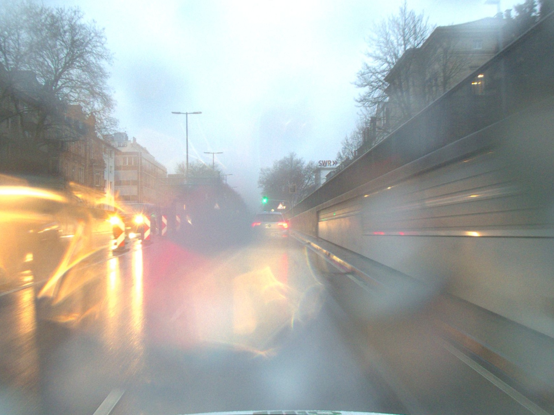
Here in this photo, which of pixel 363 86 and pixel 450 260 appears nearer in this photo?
pixel 450 260

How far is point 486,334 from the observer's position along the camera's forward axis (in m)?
6.46

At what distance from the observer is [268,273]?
22.7 m

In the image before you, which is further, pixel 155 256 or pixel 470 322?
pixel 155 256

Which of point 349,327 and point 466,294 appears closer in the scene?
point 349,327

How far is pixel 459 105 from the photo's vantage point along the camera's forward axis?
364 inches

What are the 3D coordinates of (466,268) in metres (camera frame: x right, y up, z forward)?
(2.79, -0.85, 8.25)

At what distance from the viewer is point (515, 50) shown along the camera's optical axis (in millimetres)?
7131

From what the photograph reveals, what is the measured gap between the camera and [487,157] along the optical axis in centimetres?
754

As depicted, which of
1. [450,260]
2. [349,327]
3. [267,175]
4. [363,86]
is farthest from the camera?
[267,175]

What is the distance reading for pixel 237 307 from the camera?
876 cm

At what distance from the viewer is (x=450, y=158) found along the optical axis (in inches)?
340

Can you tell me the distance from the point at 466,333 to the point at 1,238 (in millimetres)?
7987

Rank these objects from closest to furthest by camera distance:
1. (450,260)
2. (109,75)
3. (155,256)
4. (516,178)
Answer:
(516,178) < (450,260) < (109,75) < (155,256)

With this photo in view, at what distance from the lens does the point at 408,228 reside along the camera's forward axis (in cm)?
1158

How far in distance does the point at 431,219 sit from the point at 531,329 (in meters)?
3.64

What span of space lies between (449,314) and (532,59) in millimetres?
3330

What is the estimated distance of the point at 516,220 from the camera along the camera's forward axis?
21.9 ft

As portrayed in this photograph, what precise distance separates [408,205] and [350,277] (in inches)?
101

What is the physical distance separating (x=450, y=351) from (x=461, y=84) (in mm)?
4288

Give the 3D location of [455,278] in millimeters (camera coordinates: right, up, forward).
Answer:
(2754, -1044, 8679)

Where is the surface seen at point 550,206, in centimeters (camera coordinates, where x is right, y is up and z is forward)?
(290, 1, 600)

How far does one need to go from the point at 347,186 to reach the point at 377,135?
72.4 feet
